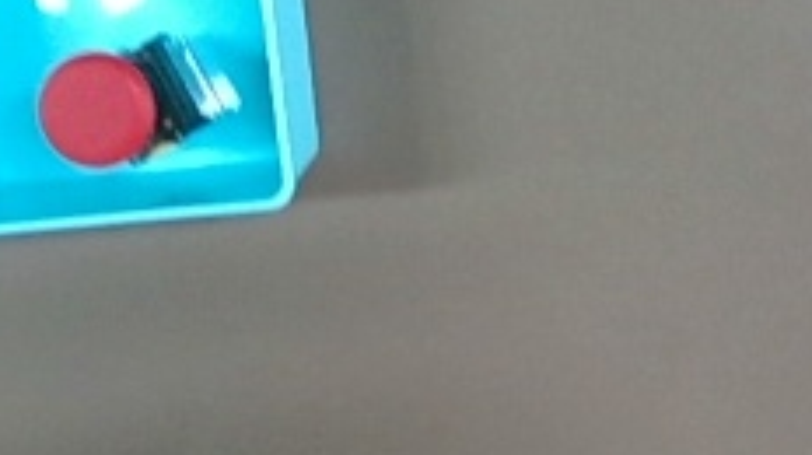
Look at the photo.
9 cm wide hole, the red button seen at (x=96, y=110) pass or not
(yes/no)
Yes.
